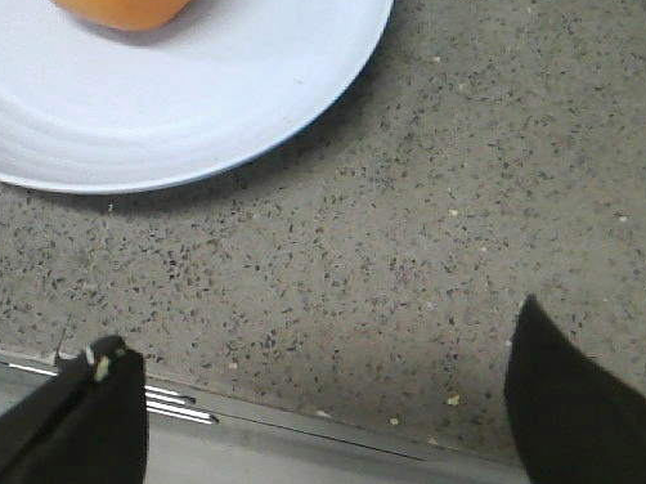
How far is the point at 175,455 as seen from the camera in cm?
21.8

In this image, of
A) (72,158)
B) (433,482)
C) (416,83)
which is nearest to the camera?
(433,482)

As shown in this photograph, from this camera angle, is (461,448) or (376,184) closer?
(461,448)

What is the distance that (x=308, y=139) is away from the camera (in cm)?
26.2

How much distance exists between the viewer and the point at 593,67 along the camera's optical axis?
0.933ft

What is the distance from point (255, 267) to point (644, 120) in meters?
0.18

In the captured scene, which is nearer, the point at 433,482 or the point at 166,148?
the point at 433,482

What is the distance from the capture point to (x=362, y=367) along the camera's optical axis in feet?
0.76

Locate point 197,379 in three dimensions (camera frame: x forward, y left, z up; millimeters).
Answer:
(226, 44, -48)

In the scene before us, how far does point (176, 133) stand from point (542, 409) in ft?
0.63

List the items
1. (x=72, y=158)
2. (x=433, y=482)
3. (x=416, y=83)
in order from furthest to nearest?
(x=416, y=83) > (x=72, y=158) > (x=433, y=482)

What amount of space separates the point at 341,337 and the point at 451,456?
2.13 inches

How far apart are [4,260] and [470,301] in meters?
0.17

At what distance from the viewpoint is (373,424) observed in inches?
8.88

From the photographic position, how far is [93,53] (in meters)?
0.27

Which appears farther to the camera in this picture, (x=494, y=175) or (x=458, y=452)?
(x=494, y=175)

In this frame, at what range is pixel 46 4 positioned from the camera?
274 millimetres

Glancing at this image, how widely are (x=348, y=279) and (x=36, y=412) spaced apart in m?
0.16

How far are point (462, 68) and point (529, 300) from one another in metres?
0.11

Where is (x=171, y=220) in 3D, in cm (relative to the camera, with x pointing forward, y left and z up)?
(24.5, 5.9, 0.8)

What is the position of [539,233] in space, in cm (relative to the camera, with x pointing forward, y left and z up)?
(25.5, -8.6, 0.4)

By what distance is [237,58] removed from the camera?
27.2cm

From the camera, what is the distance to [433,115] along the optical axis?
27.0cm
